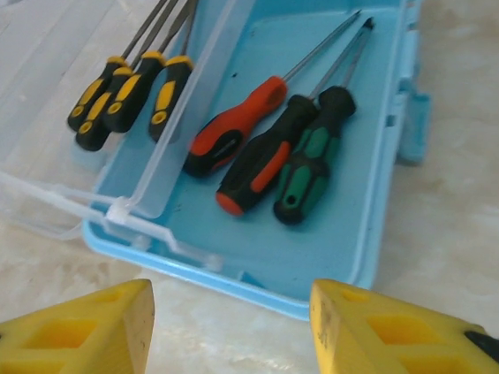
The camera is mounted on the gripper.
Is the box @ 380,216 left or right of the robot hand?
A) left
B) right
B
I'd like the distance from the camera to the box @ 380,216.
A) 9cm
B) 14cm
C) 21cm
B
